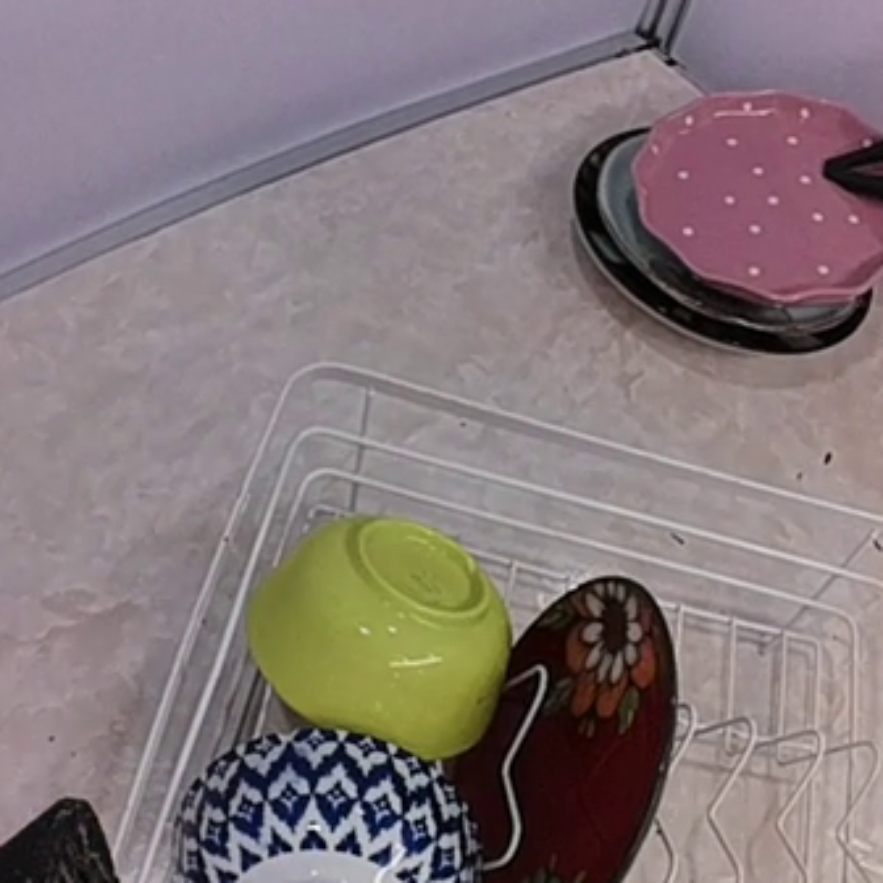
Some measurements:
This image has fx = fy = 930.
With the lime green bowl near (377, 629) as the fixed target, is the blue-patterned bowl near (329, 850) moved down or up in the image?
up
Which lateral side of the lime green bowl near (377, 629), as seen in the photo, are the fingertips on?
right
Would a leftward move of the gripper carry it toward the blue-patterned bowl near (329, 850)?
yes
